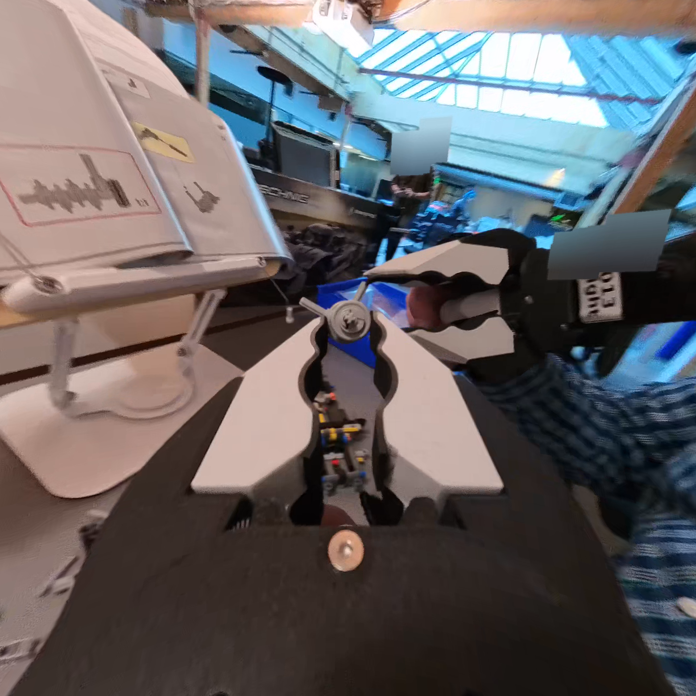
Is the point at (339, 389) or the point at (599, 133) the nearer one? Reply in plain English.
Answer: In the comparison between the point at (339, 389) and the point at (599, 133), the closer to the camera is the point at (339, 389).
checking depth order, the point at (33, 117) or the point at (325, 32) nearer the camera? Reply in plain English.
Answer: When the point at (33, 117) and the point at (325, 32) are compared by distance to the camera, the closer is the point at (33, 117).
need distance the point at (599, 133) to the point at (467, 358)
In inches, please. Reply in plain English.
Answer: Between the point at (599, 133) and the point at (467, 358), the distance is 275.6 inches.
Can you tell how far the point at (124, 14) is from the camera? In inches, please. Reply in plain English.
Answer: The z-distance from the camera to the point at (124, 14) is 108.6 inches.
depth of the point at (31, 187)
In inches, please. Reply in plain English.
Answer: The distance from the camera to the point at (31, 187) is 7.3 inches.
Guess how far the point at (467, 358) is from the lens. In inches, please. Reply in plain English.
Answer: From the viewpoint of this photo, the point at (467, 358) is 7.0 inches away.
